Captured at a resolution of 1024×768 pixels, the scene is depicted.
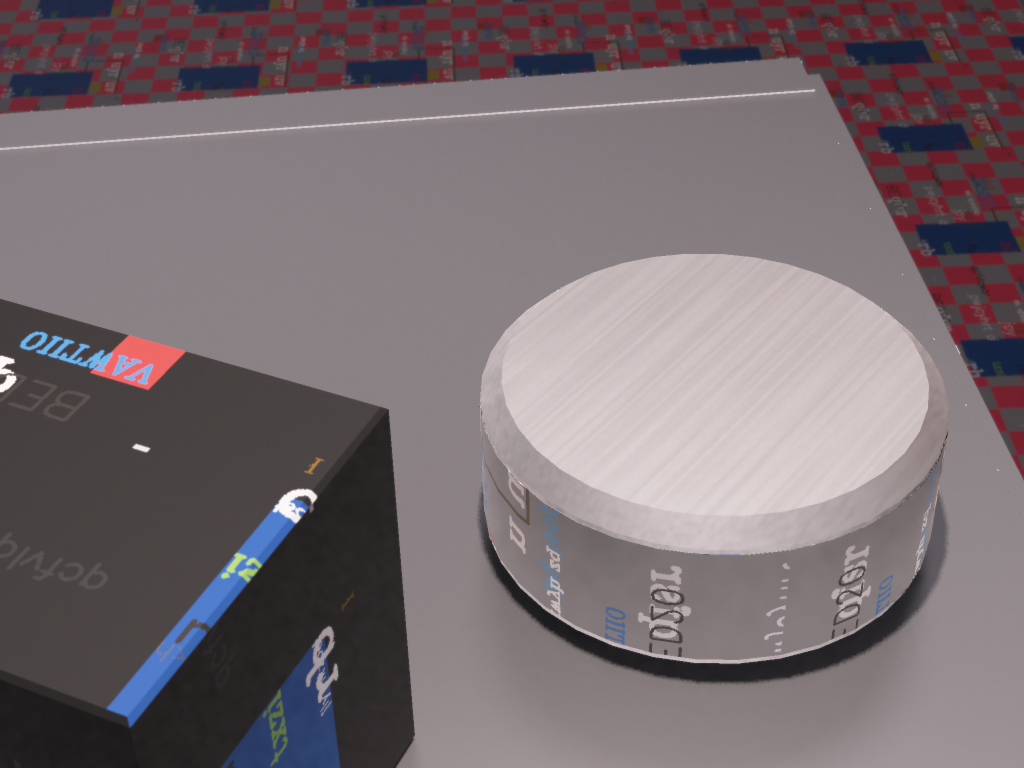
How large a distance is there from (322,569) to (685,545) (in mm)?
70

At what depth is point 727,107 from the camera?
1.552ft

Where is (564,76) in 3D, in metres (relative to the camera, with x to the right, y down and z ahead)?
(0.014, -0.083, 0.487)

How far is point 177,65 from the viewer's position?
115.14 inches

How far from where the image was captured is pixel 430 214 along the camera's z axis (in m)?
0.436

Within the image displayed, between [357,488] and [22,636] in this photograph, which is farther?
[357,488]

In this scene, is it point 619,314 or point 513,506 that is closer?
point 513,506

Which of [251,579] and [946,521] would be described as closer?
[251,579]

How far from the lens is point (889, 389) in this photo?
323 mm

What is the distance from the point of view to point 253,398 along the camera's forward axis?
264mm

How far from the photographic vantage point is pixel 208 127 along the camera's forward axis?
1.540 feet

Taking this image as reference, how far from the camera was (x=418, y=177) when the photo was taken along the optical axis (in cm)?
44.9

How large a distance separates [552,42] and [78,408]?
275.9 centimetres

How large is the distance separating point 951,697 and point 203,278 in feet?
0.645

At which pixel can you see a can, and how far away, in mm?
(711, 457), 309 mm

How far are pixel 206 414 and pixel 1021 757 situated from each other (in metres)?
0.147

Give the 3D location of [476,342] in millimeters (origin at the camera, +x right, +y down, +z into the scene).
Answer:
(-8, -9, 395)

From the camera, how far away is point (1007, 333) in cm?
231.4
